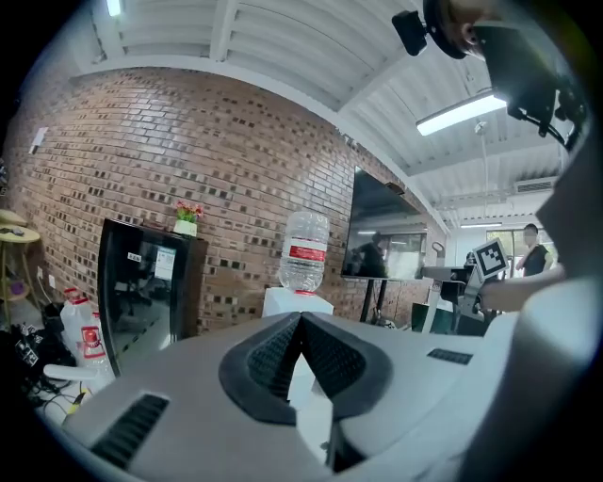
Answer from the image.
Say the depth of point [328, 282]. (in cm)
~124.2 centimetres
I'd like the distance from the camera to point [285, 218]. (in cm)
~105.8 centimetres
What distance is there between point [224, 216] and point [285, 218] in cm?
~42.6 centimetres
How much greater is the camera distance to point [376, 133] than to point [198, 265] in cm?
~114.8 centimetres
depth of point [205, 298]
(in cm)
~78.1 centimetres
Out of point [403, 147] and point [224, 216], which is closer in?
Point [224, 216]
